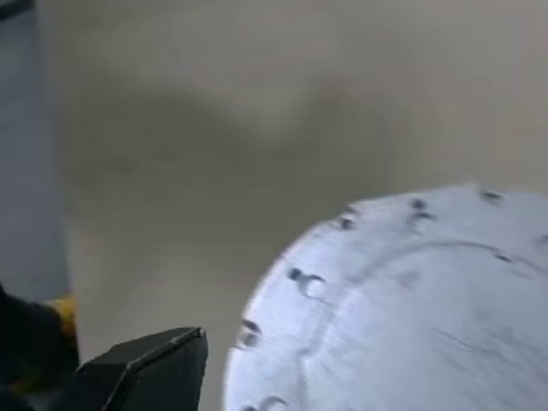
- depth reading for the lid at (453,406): 101 millimetres
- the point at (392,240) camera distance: 120 millimetres
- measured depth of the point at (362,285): 116 millimetres
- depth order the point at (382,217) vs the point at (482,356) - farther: The point at (382,217)
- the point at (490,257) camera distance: 113 millimetres
